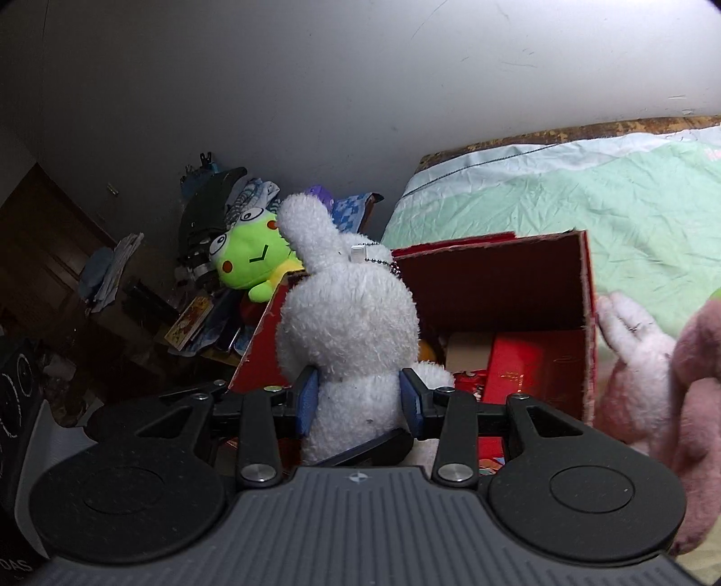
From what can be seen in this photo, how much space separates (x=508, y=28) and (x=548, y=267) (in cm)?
44.6

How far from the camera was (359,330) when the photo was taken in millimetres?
140

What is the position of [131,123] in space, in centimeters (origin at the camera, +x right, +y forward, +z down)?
(-82.0, 88.8, -60.8)

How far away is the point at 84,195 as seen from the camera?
1590 mm

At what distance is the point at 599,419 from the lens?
206 mm

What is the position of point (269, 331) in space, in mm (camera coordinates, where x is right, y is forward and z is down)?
(-95, 343, 41)

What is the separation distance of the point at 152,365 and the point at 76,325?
4.712 ft

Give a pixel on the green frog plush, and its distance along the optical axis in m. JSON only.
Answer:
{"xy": [248, 266], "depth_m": 0.517}

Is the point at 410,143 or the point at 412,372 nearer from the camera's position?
the point at 412,372

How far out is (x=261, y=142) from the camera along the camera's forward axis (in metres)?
0.81

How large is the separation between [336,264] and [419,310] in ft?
0.61

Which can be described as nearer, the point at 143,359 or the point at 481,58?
the point at 481,58

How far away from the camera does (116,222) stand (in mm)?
1708

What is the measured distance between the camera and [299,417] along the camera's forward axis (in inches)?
3.73

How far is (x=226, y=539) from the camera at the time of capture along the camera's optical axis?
0.04 meters

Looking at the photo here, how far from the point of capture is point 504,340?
27.3 centimetres

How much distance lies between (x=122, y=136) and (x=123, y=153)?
0.388 feet

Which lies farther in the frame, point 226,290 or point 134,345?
point 134,345

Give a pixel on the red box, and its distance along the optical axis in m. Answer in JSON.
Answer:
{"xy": [495, 280], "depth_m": 0.255}
